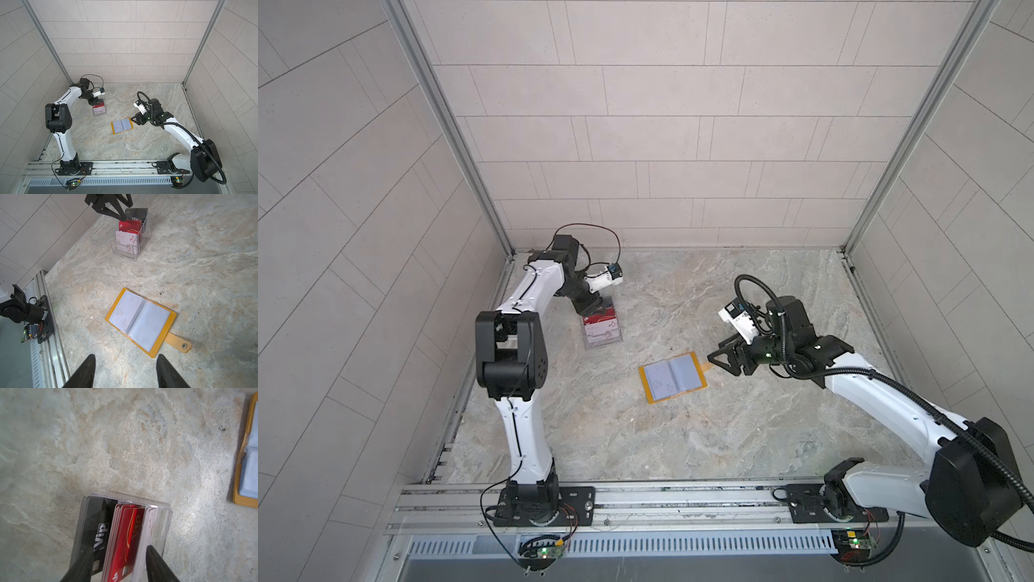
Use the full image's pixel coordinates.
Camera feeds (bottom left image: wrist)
Could you estimate how far the dark grey card at (96, 528) is from the fingertips of the gripper? Report lengths in centimetres. Just the number.
4.1
In the approach direction, what's the distance between the fingertips and the red card at (125, 536)? Report lengths in centimetres. Just the number.
3.3
Determine whether the gripper is lined up with the red card at (125, 536) to a tolerance of 1 centimeter.
No.
